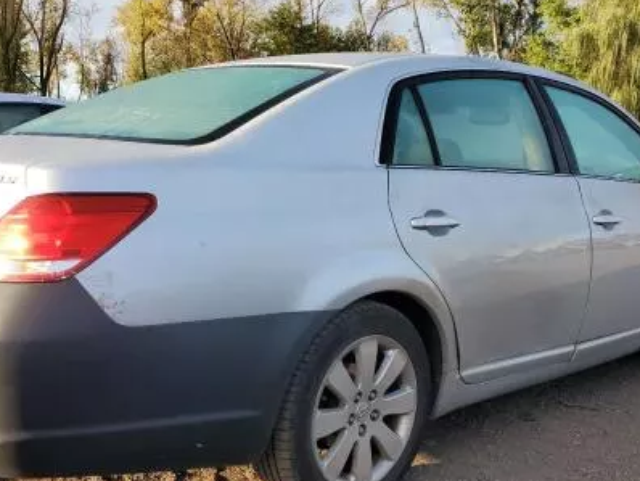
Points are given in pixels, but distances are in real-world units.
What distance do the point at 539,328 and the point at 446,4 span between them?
38350 millimetres

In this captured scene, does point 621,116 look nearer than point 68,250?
No

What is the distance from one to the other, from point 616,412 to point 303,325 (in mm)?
2120

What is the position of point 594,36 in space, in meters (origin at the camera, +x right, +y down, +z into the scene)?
(10.11, -7.52, 31.42)

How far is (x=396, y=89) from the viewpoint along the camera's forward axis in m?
2.96

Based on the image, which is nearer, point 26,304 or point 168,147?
point 26,304

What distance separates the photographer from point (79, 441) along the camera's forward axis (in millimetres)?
2065

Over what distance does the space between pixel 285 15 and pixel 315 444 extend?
4296 cm

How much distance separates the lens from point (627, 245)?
3745 mm

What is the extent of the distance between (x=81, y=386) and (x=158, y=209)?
1.61ft

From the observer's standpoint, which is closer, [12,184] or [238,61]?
[12,184]

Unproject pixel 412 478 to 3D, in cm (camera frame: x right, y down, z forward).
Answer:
(34, 87, 300)

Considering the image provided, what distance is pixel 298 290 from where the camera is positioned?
7.71ft

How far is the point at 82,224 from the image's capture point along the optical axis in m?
2.02

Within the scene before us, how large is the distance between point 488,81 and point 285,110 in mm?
1156

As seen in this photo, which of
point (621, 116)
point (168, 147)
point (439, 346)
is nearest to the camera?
point (168, 147)

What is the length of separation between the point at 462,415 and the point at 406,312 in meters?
1.08

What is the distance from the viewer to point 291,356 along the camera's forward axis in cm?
235

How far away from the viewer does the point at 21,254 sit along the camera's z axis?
1.99 meters

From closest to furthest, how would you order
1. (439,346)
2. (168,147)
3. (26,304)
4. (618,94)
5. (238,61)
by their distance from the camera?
(26,304) < (168,147) < (439,346) < (238,61) < (618,94)

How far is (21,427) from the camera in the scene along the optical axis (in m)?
1.99

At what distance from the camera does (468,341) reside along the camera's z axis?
298 centimetres

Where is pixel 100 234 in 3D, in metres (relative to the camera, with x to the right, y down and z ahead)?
(-0.55, -0.02, 2.04)
